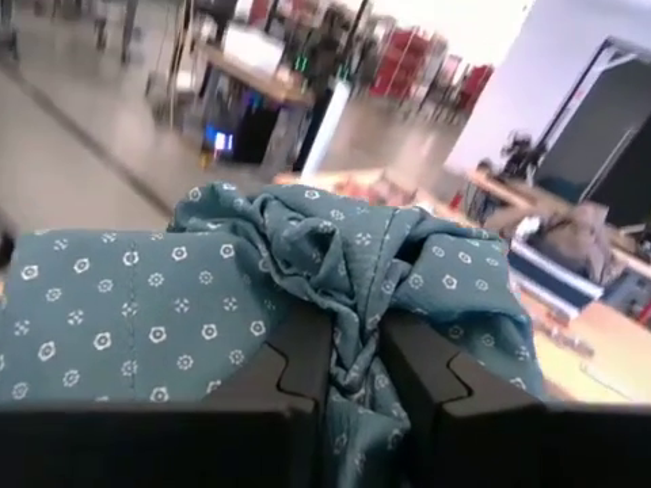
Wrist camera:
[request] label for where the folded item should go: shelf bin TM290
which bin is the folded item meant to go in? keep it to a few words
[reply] shelf bin TM290
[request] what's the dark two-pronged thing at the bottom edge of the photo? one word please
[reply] gripper
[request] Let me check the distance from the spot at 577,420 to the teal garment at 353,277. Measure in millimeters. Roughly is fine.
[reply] Roughly 67 mm.
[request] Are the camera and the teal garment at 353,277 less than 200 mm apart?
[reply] yes
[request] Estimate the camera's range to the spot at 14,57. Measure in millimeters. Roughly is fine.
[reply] It's 3300 mm away.
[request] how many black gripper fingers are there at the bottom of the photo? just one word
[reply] two
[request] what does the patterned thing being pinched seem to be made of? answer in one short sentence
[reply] it seems to be made of thin woven fabric.
